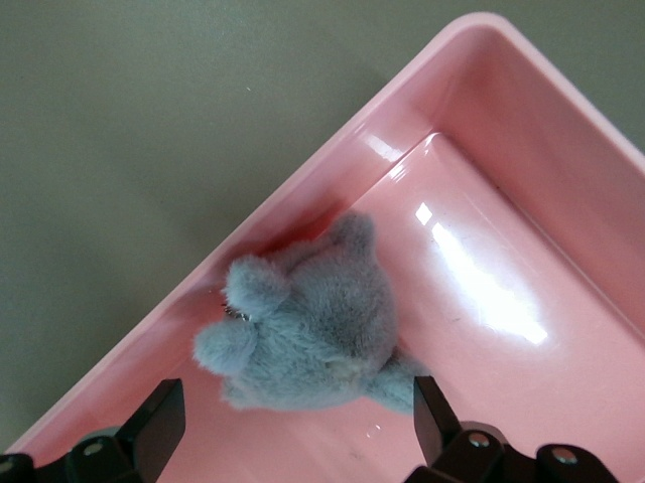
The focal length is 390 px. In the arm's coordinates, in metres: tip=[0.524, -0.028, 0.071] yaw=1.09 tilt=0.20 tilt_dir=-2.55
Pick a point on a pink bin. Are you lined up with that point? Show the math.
Pink bin: at (504, 232)
Where the gripper would land: (300, 382)
Offset right in the image: about 0.101 m
Offset up in the image: about 0.063 m
Image right, in the arm's axes = (cos(yaw), sin(yaw)) = (cos(1.09), sin(1.09)) = (0.462, 0.887)
Image up, in the arm's axes = (-sin(yaw), cos(yaw)) = (-0.887, 0.462)
Move = offset right * image right + offset up * image up = 0.101 * (0.462, 0.887) + 0.063 * (-0.887, 0.462) = (-0.009, 0.119) m
New position = tip + move = (0.524, -0.028) + (-0.009, 0.119) = (0.515, 0.091) m
Length of the move = sqrt((-0.009)^2 + 0.119^2) = 0.119 m
Lined up (within 0.02 m)? 0.119 >= 0.02, so no
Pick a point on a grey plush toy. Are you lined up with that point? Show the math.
Grey plush toy: at (312, 327)
Where the gripper would land: (300, 382)
Offset right in the image: about 0.007 m
Offset up in the image: about 0.025 m
Image right, in the arm's axes = (cos(yaw), sin(yaw)) = (cos(1.09), sin(1.09)) = (0.462, 0.887)
Image up, in the arm's axes = (-sin(yaw), cos(yaw)) = (-0.887, 0.462)
Move = offset right * image right + offset up * image up = 0.007 * (0.462, 0.887) + 0.025 * (-0.887, 0.462) = (-0.019, 0.018) m
New position = tip + move = (0.524, -0.028) + (-0.019, 0.018) = (0.505, -0.010) m
Length of the move = sqrt((-0.019)^2 + 0.018^2) = 0.026 m
Lined up (within 0.02 m)? 0.026 >= 0.02, so no
